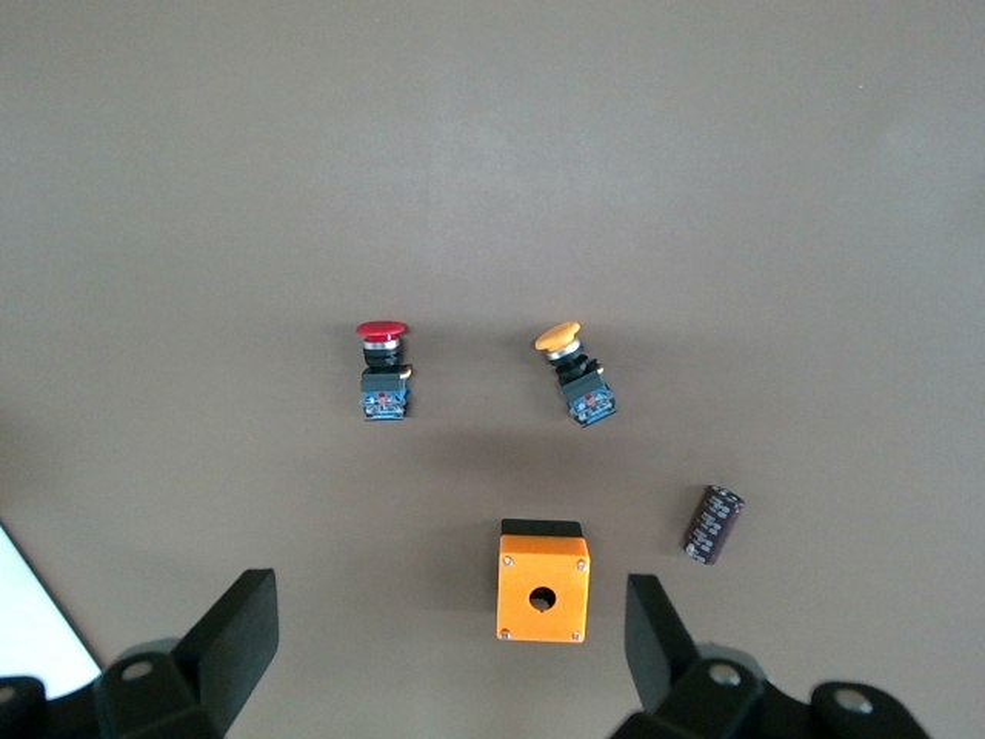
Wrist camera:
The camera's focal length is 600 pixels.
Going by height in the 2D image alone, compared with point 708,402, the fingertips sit lower.
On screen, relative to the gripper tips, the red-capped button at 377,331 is higher.
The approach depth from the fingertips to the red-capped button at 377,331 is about 32.0 centimetres.
